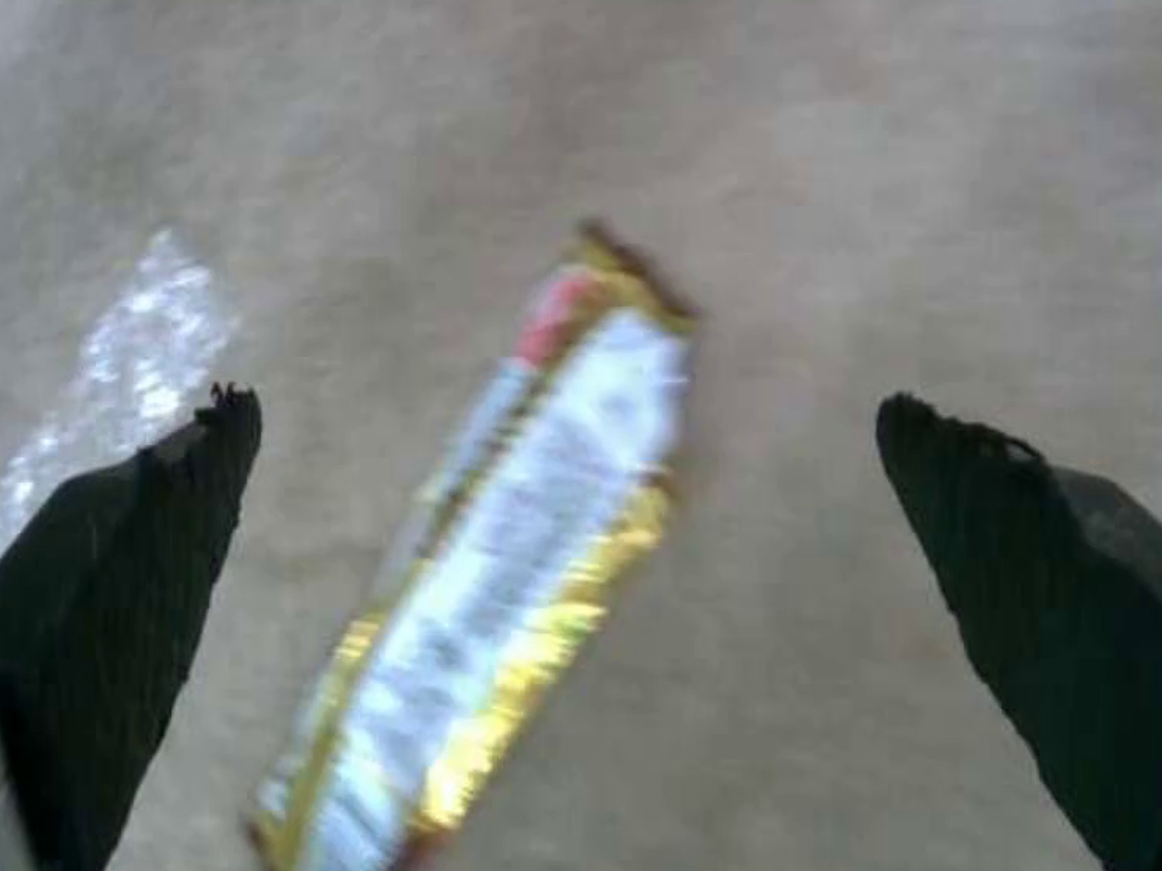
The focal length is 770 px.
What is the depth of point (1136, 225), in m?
0.24
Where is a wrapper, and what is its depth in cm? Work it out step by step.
Position in the image: (544, 500)
Edge pixels: (396, 539), (580, 647)
Apparent span = sqrt((580 - 396)^2 + (647 - 539)^2) = 213 px
True span ≈ 6.9 cm
Depth = focal length * true span / apparent span = 770 * 6.9 / 213 = 24.9 cm
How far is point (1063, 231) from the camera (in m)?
0.24
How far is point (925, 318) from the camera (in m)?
0.25
